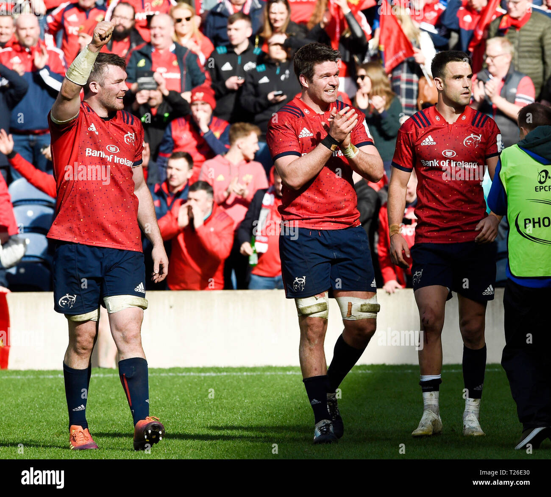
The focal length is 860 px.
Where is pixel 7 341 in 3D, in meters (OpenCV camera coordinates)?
(-3.29, 1.14, 10.51)

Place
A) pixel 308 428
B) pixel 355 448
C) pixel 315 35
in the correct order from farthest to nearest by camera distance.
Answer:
1. pixel 315 35
2. pixel 308 428
3. pixel 355 448

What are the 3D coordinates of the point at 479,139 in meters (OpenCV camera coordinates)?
(1.40, -0.75, 5.88)

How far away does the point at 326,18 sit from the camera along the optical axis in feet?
38.6

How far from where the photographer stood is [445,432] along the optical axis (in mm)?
5797

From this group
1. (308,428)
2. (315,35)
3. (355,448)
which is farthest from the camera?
(315,35)

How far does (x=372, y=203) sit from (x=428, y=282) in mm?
4498

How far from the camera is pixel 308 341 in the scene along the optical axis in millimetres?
5516

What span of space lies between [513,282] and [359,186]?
5309 millimetres

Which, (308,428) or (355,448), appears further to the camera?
(308,428)

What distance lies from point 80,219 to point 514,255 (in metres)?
2.64

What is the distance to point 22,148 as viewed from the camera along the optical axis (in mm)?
11766

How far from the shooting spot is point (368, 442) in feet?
17.7

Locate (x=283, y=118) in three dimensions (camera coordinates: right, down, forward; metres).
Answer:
(0.05, -0.86, 5.65)

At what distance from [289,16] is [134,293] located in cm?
716

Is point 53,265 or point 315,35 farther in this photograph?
point 315,35

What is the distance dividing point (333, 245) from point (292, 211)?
36cm

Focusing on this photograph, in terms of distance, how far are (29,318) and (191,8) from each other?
4857 mm

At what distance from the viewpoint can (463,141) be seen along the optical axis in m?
5.86

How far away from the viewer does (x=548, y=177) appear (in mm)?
5016

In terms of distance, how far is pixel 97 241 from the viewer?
17.2 feet

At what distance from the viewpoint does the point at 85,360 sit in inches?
213
